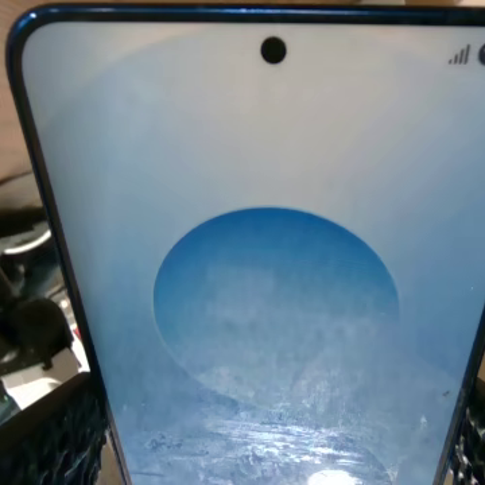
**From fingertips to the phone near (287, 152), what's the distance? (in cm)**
around 5.6 cm

